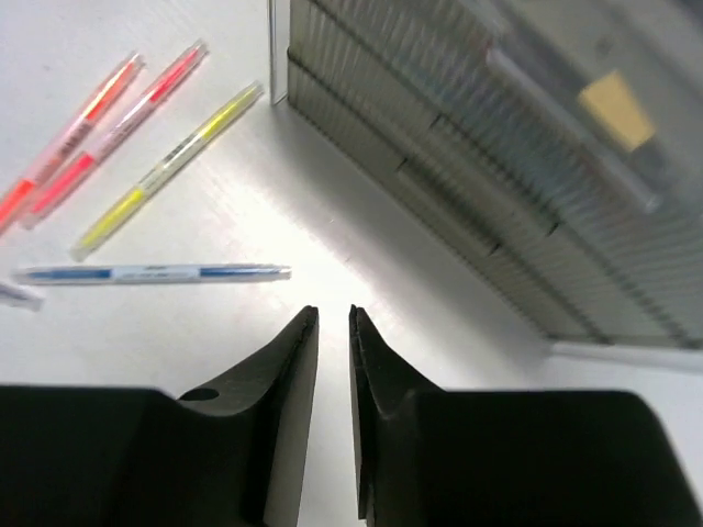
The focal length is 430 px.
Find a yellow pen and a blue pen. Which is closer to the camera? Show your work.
Yellow pen: at (225, 115), depth ≈ 27.0 cm
Blue pen: at (77, 275), depth ≈ 24.4 cm
Compare the depths: 24.4 < 27.0
Closer: blue pen
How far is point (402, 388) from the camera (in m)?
0.08
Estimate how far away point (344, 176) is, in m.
0.28
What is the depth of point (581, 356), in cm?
29.6
